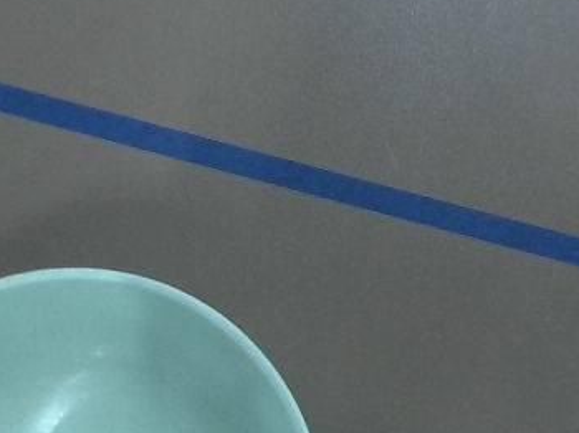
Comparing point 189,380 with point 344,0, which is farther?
point 344,0

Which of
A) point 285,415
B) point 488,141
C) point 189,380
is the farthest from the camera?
point 488,141

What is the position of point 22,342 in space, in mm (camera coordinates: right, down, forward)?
(-80, 38, 240)

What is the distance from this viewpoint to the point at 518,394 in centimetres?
25.7

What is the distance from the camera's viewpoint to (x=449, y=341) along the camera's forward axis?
0.26m

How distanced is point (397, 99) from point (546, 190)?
6.2 cm

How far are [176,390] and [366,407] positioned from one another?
0.06m

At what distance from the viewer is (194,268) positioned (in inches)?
10.54

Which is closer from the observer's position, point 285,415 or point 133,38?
point 285,415

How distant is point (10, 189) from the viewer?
274 mm

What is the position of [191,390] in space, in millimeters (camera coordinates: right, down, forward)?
(-31, 56, 249)

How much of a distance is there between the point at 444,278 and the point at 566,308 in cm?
4.4

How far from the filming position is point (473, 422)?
0.26m

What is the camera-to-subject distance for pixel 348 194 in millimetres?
267

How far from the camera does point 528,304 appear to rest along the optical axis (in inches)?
10.24

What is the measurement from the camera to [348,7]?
0.27 metres

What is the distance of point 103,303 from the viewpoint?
0.23 m

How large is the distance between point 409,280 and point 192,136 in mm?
91

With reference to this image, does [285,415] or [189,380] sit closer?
[285,415]

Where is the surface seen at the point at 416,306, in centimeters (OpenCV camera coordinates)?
(4.4, 3.1, 26.2)

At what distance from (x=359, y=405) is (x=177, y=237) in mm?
85

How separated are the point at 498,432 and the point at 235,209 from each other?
0.12 metres

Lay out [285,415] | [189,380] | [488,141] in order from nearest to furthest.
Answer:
[285,415]
[189,380]
[488,141]
